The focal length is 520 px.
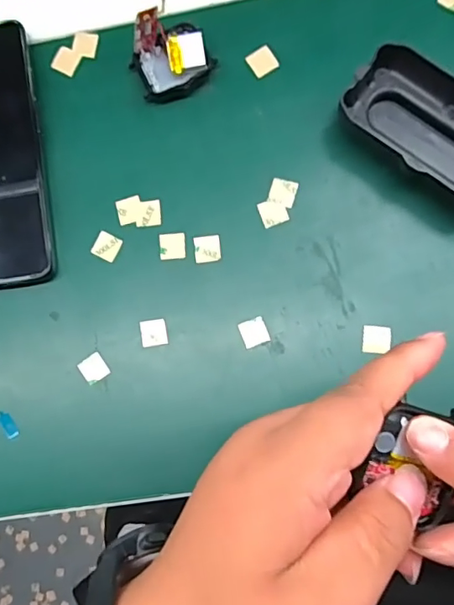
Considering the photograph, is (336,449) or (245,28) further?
(245,28)

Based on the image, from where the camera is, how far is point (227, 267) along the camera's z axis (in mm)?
321

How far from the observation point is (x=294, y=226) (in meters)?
0.324

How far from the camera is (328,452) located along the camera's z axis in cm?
16.3

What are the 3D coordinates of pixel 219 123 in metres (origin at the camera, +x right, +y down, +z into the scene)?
(-0.006, -0.109, 0.334)

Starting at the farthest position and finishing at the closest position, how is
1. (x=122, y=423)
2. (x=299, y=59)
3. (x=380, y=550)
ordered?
(x=299, y=59), (x=122, y=423), (x=380, y=550)

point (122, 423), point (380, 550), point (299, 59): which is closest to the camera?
point (380, 550)

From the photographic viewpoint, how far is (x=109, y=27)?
349 millimetres

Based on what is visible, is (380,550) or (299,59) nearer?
(380,550)

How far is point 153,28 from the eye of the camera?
320 millimetres

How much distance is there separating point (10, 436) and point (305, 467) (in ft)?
0.710

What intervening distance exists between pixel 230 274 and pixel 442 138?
0.481 feet

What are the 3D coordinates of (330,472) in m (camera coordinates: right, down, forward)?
(0.032, 0.054, 0.161)

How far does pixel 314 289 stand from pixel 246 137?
0.340 ft

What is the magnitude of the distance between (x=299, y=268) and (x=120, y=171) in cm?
12.6

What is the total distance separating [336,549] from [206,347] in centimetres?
17.1

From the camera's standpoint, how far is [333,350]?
310mm

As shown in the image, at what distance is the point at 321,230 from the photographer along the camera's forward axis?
0.323m

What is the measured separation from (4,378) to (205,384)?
0.126 m

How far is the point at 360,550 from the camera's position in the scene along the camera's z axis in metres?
0.156

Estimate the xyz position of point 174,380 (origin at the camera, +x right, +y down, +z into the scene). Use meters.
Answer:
(-0.032, 0.049, 0.310)

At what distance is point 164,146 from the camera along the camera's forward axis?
1.084ft

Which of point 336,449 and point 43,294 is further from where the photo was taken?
point 43,294
